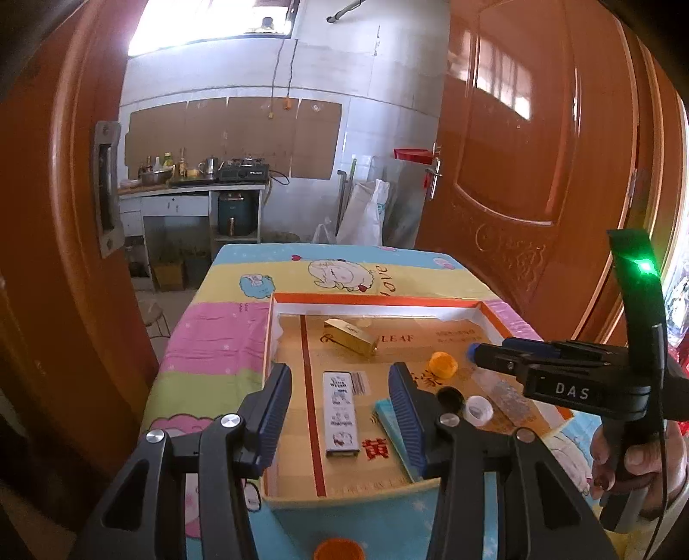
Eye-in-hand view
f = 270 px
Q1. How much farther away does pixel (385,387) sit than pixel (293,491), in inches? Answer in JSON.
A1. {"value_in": 3.6}

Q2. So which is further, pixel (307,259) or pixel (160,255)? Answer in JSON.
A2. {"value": "pixel (160,255)"}

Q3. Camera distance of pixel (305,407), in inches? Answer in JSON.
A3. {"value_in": 8.2}

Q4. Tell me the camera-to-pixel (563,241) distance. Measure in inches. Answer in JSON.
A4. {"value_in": 18.9}

